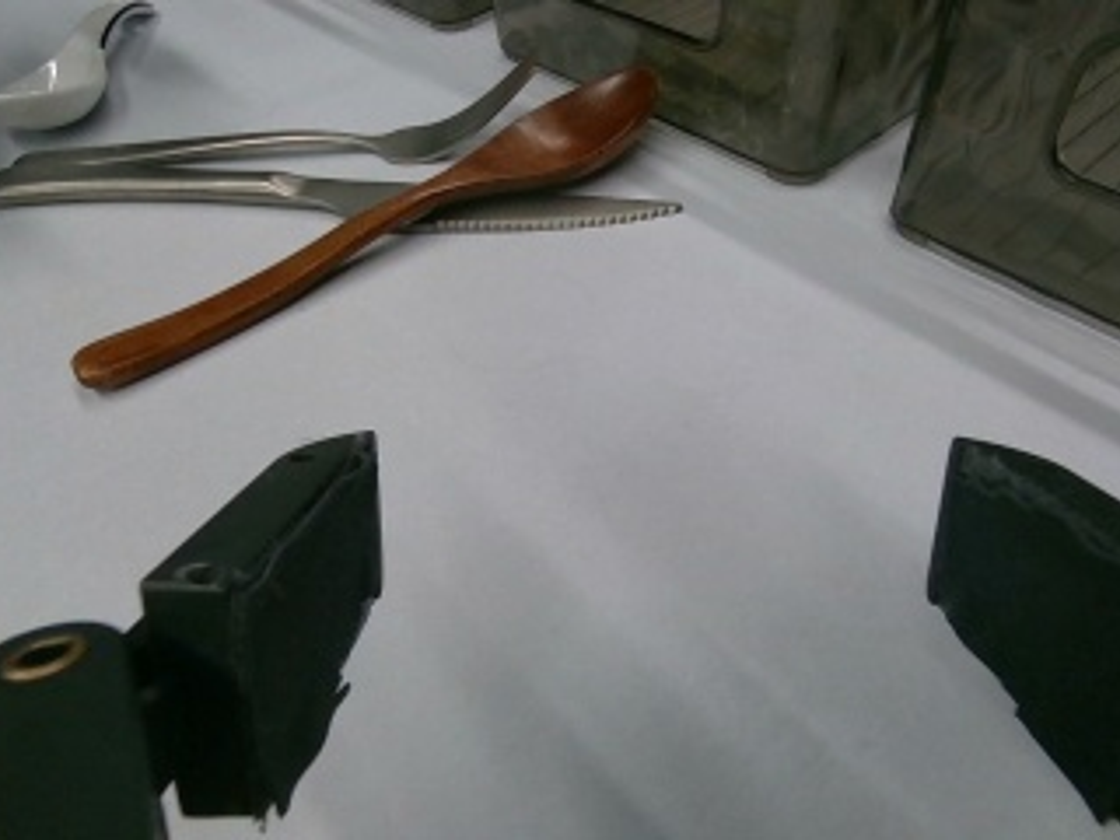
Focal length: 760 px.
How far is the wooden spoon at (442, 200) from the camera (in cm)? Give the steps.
Physical size ≈ 17.7 cm
Edges: (83, 380), (656, 94)
Size in pixels = √((656 − 83)² + (380 − 94)²) = 640 px
Distance = focal length × physical size / size in pixels = 760 × 17.7 / 640 = 21.0 cm
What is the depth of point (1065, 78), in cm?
15.6
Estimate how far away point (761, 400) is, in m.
0.17
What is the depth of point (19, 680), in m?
0.06
